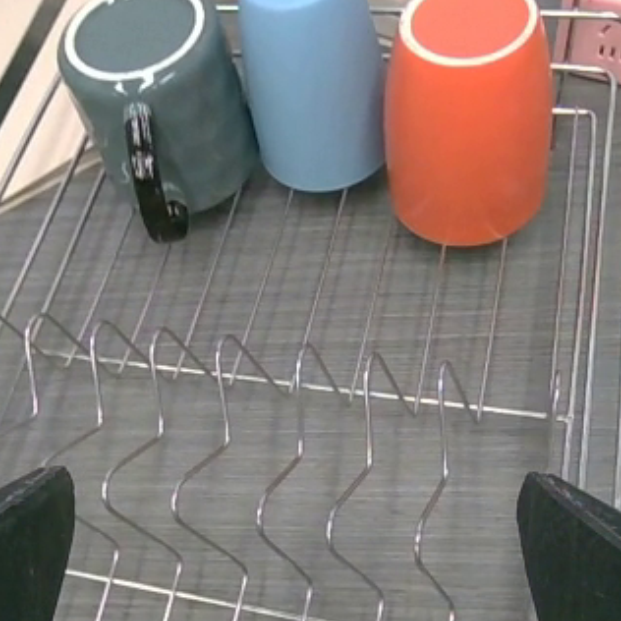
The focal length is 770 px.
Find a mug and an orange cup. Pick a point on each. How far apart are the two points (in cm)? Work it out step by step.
Mug: pixel (150, 73), depth ≈ 35.9 cm
Orange cup: pixel (468, 116), depth ≈ 32.9 cm
Gap across the image ≈ 14.6 cm
Depth gap = 35.9 - 32.9 = 3.0 cm
Straight-line distance = sqrt(gap across the image^2 + depth gap^2) = sqrt(14.6^2 + 3.0^2) = 14.9 cm
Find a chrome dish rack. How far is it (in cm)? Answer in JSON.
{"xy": [297, 403], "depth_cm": 39.9}
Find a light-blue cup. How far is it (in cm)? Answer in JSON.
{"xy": [307, 28], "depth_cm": 34.9}
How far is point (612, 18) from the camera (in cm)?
42.1
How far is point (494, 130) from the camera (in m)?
0.34
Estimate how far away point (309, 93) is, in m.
0.38
